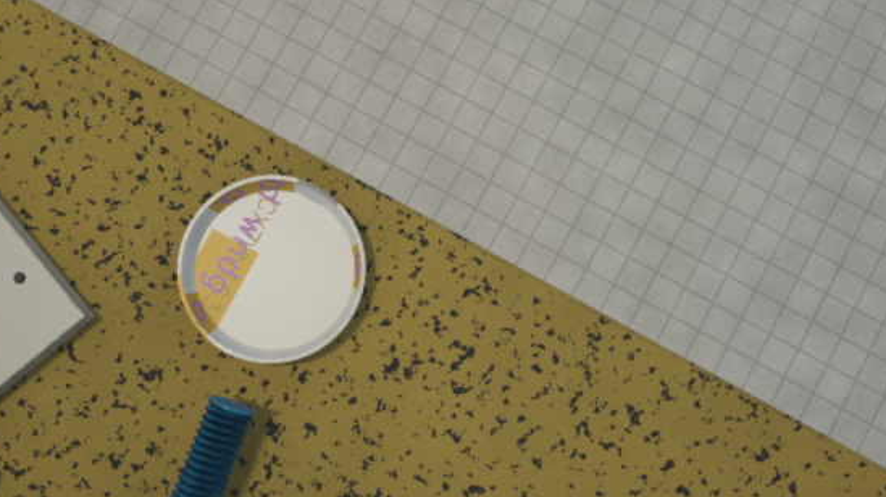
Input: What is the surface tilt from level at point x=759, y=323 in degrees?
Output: Approx. 0 deg.
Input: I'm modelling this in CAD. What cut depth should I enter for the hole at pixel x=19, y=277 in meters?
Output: Approx. 0.006 m.
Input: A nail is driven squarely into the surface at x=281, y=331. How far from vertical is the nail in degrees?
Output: Approx. 0 deg.
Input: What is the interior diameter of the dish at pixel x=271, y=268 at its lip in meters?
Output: Approx. 0.060 m.
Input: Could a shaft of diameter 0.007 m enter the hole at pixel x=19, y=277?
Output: No.
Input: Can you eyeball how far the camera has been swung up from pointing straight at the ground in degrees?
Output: Approx. 6 deg.
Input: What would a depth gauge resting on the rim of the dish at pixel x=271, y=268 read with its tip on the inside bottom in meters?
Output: Approx. 0.009 m.
